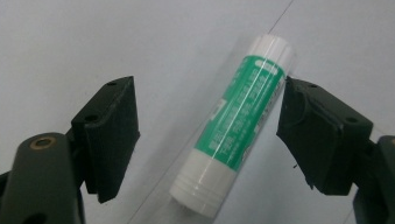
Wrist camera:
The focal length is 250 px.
* **distance to the glue stick @ (233, 122) minus distance to the spot at pixel (48, 183):** 0.063 m
* **depth of the spot at pixel (21, 169):** 0.063 m
* **the spot at pixel (343, 181) range from camera:** 0.083 m
